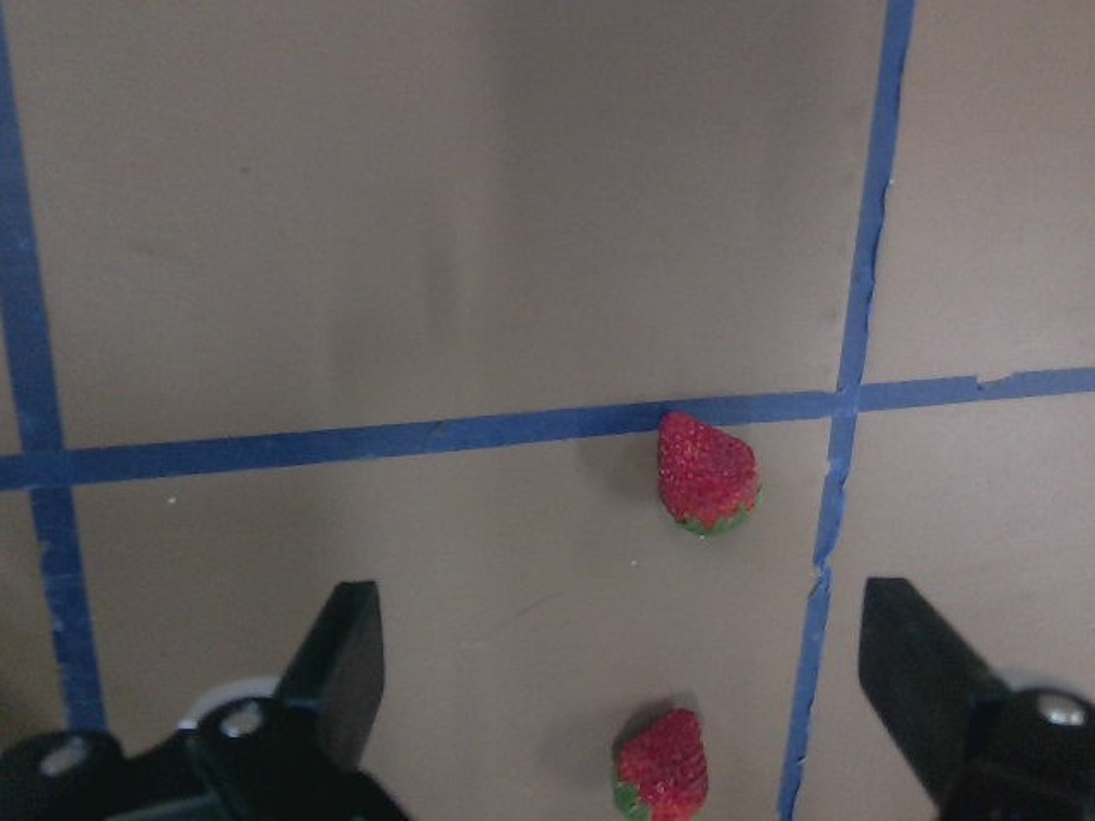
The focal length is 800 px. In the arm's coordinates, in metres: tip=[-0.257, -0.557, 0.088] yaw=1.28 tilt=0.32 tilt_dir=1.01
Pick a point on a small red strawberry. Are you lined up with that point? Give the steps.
Small red strawberry: at (662, 761)
Spot straight below the gripper: (514, 456)
Gap right in the picture ≈ 0.043 m
Gap up in the picture ≈ -0.108 m
Picture right, in the arm's axes = (cos(yaw), sin(yaw)) = (cos(1.28), sin(1.28)) = (0.287, 0.958)
Picture up, in the arm's axes = (-sin(yaw), cos(yaw)) = (-0.958, 0.287)
Move = gap right × picture right + gap up × picture up = 0.043 × (0.287, 0.958) + (-0.108) × (-0.958, 0.287) = (0.116, 0.010) m
New position = tip + move = (-0.257, -0.557) + (0.116, 0.010) = (-0.141, -0.547) m
Length of the move = √(0.116² + 0.010²) = 0.116 m
Lined up (within 0.02 m)? 0.116 ≥ 0.02, so no
